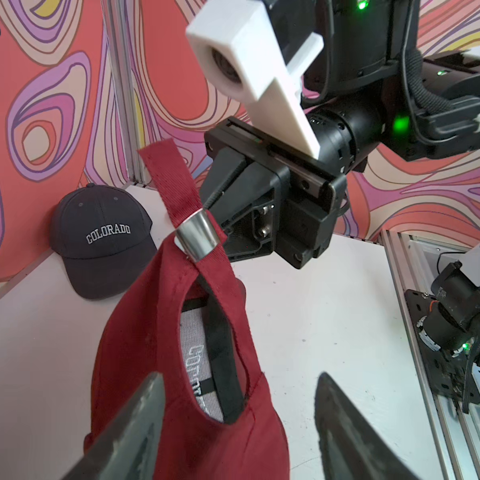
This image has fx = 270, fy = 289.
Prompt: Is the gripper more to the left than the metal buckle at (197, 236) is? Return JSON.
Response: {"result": false}

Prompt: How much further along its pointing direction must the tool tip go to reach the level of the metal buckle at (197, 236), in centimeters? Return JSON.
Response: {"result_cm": 6.3}

